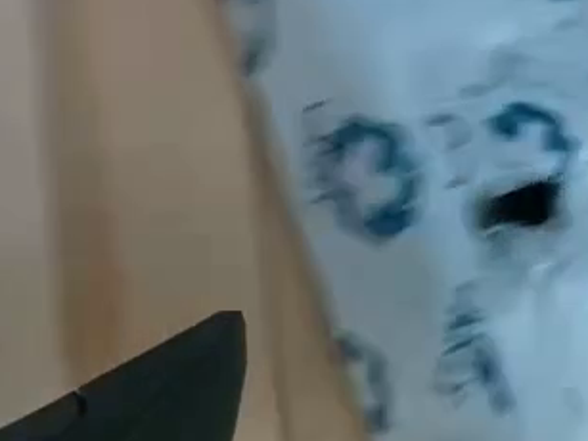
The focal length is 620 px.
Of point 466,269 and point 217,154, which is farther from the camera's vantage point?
point 217,154

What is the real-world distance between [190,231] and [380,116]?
0.051m

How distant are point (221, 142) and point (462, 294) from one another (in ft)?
0.217

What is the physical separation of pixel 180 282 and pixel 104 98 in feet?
0.140

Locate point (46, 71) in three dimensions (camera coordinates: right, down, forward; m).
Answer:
(-0.050, -0.031, 0.140)

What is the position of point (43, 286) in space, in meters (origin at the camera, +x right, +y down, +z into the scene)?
(-0.050, 0.013, 0.135)

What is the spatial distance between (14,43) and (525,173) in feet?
0.358

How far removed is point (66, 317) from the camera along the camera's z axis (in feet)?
0.444

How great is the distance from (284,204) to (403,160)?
0.126 ft

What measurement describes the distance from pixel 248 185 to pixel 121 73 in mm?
36

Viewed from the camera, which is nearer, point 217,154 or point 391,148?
point 391,148

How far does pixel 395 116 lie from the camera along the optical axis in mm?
125

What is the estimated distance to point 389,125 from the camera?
0.410 feet

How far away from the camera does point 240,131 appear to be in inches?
5.97

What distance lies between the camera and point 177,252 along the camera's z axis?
144 mm

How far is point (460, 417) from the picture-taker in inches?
4.81

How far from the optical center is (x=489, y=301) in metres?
0.121

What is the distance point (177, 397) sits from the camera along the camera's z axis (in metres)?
0.078

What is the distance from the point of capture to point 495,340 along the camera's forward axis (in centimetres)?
12.1

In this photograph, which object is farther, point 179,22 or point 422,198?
point 179,22

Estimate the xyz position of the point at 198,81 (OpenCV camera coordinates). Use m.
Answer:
(-0.021, -0.032, 0.150)
